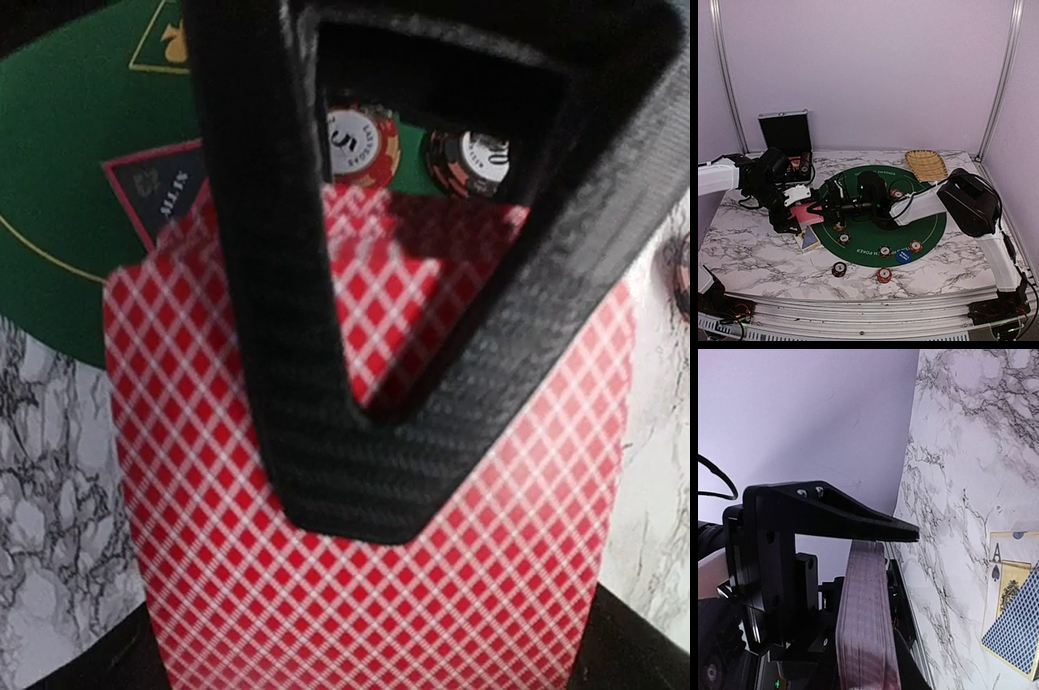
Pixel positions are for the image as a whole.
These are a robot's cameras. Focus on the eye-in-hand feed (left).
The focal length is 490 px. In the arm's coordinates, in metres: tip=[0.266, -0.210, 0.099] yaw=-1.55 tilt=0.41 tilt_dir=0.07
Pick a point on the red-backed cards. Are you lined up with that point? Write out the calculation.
Red-backed cards: at (379, 605)
Going straight down, the gripper lands at: (384, 488)
Offset right in the image ≈ 0.002 m
Offset up in the image ≈ 0.023 m (as if seen from straight overhead; perspective puts the point's pixel below the landing spot)
Image right, in the arm's axes = (cos(yaw), sin(yaw)) = (cos(-1.55), sin(-1.55)) = (0.021, -1.000)
Image up, in the arm's axes = (-sin(yaw), cos(yaw)) = (1.000, 0.021)
Move = offset right × image right + offset up × image up = 0.002 × (0.021, -1.000) + 0.023 × (1.000, 0.021) = (0.023, -0.002) m
Target = tip + move = (0.266, -0.210) + (0.023, -0.002) = (0.289, -0.212) m
Length of the move = √(0.023² + (-0.002)²) = 0.023 m
Lined up (within 0.02 m)? 0.023 ≥ 0.02, so no
